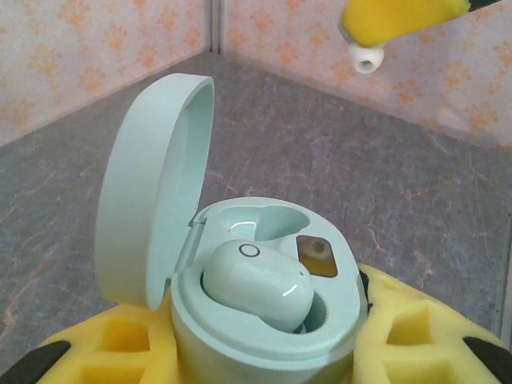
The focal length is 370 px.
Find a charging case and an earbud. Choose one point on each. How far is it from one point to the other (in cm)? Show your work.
Charging case: at (142, 169), depth ~ 6.4 cm
Earbud: at (249, 277), depth ~ 7.1 cm
Offset across the image ~ 2.8 cm
Depth offset = 7.1 - 6.4 = 0.7 cm
Distance = sqrt(offset across the image**2 + depth offset**2) = sqrt(2.8**2 + 0.7**2) = 2.9 cm
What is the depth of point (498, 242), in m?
0.497
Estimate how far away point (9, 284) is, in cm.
39.8
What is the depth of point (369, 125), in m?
0.700
